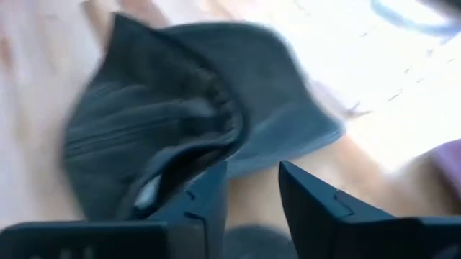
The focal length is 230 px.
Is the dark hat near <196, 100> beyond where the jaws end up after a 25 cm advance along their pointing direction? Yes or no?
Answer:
no
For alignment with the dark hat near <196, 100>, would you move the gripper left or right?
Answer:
left
